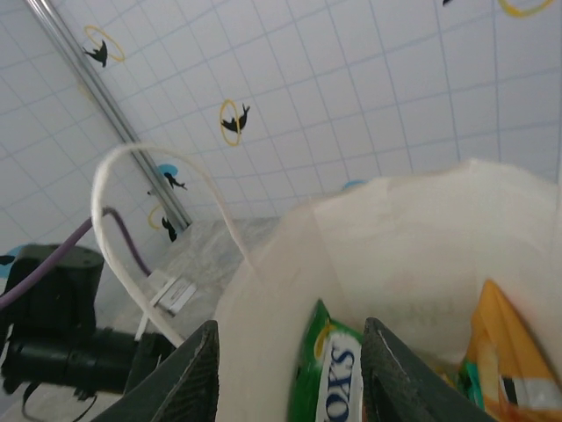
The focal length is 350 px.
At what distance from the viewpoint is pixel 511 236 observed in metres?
0.221

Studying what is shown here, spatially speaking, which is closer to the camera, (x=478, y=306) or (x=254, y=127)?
(x=478, y=306)

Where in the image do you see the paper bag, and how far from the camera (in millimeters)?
[395,246], 269 millimeters

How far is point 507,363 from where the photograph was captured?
223mm

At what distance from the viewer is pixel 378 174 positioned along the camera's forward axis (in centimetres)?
66.2

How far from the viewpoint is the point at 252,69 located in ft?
2.116

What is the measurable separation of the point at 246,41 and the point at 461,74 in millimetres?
364

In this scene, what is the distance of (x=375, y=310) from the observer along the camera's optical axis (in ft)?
1.041

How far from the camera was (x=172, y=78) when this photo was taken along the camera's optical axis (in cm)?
74.2

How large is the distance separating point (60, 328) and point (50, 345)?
0.017 m

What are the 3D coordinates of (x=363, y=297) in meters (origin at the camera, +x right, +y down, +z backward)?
(0.072, 0.077, -0.309)

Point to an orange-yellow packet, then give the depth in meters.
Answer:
(505, 352), 0.227 meters

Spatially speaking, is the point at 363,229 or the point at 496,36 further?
the point at 496,36

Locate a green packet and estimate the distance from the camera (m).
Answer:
[334, 374], 0.262 m

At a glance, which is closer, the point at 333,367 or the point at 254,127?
the point at 333,367

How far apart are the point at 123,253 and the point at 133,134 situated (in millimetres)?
315

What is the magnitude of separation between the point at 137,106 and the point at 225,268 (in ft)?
1.520

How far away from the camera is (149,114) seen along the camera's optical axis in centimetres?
84.2

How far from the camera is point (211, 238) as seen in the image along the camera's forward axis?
34.18 inches

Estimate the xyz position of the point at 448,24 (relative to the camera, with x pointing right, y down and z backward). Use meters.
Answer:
(0.226, -0.258, -0.469)
